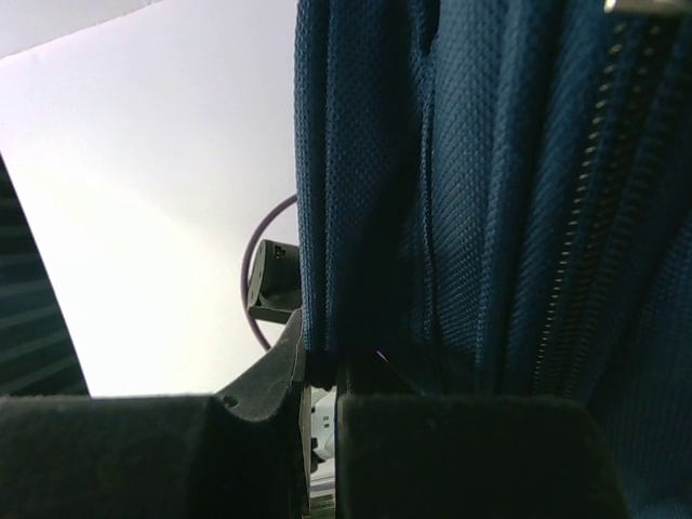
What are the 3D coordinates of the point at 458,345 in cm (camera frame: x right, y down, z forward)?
(2.6, 1.9, 9.9)

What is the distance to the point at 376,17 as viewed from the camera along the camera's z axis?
2.96 inches

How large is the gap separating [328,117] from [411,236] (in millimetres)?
32

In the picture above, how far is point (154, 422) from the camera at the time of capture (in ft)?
0.11

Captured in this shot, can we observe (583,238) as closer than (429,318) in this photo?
Yes

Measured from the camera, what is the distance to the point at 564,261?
77 mm

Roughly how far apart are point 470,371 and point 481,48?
7.0cm

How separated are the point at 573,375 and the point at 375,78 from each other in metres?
0.07

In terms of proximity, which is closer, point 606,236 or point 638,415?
point 606,236

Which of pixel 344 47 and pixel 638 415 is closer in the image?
pixel 344 47

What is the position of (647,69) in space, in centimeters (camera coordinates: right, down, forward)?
(4.3, -2.8, 6.1)

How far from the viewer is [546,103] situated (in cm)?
6.7

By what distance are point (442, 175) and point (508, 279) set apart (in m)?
0.02

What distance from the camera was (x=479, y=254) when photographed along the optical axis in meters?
0.09

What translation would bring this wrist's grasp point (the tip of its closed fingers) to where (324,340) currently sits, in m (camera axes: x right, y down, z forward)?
(-0.001, 0.001, -0.039)

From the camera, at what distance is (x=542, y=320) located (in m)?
0.08

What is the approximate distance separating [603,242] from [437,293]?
0.04m

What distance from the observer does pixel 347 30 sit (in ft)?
0.24

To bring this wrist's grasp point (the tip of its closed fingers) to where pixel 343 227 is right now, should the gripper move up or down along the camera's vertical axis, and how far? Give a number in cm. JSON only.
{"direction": "up", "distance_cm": 2.7}

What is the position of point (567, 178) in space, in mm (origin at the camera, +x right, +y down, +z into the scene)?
(36, -14, 70)

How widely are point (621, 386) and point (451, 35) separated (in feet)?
0.27

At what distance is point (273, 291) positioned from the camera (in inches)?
13.27

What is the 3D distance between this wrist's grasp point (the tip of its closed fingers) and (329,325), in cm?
4.5

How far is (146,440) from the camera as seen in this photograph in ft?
0.10
